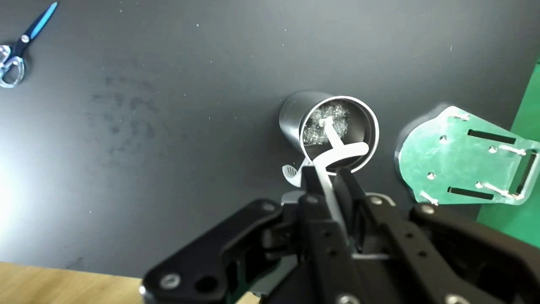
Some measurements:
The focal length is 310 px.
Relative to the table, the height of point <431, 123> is 2.0 cm.
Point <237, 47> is 0.0 cm above the table.
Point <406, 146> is 1.9 cm above the table.
